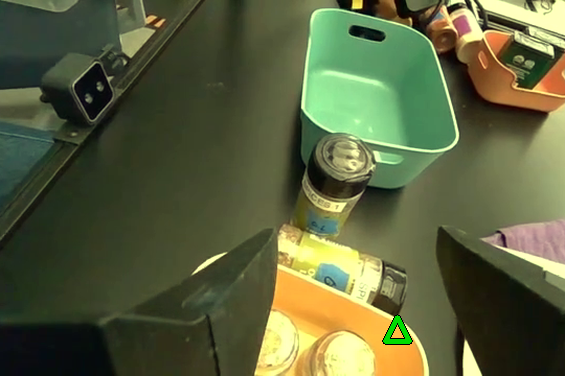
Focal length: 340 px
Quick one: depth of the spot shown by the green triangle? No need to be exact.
~218 millimeters
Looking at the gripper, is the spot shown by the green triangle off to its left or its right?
right
